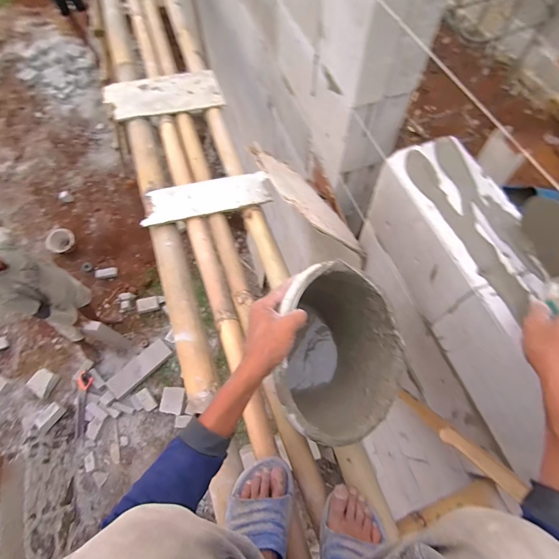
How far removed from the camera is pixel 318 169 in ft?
3.288

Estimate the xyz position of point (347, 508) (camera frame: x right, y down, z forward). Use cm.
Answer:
(12.2, 40.9, 57.4)

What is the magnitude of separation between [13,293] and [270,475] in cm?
231.8

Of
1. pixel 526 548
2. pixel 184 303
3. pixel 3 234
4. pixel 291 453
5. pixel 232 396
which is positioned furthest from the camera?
pixel 3 234

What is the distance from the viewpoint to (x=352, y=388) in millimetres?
623

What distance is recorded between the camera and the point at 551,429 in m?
0.337

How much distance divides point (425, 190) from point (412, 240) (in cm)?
9.8

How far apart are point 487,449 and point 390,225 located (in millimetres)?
475

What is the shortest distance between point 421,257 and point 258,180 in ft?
1.796

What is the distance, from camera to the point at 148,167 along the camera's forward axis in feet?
3.228

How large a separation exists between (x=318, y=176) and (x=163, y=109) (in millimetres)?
598

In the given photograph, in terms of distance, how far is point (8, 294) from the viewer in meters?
2.103

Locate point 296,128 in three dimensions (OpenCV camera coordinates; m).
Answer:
(0.058, -0.517, 1.102)

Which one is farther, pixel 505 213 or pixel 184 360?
pixel 184 360

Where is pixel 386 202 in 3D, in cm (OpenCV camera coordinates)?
(22.8, -16.4, 68.5)

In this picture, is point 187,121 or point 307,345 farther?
point 187,121

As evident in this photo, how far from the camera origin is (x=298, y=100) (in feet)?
3.218

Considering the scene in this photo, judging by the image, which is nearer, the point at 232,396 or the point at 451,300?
the point at 232,396

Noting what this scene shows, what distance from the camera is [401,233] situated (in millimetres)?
665

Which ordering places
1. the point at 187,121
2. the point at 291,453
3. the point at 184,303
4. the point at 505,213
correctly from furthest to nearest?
the point at 187,121 → the point at 184,303 → the point at 291,453 → the point at 505,213

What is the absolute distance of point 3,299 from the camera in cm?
209.7

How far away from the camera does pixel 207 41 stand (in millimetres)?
2354

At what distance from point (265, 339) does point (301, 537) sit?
42.2 cm
